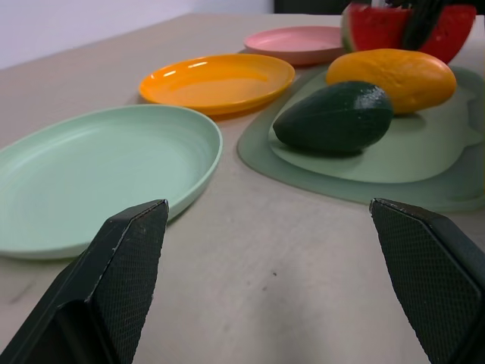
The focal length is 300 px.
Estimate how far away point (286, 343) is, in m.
0.133
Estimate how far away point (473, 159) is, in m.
0.216
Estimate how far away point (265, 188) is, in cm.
22.0
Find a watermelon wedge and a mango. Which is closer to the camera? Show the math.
Watermelon wedge: pixel (369, 28), depth ~ 34.7 cm
Mango: pixel (418, 83), depth ~ 24.5 cm
Depths: 24.5 < 34.7
Closer to the camera: mango
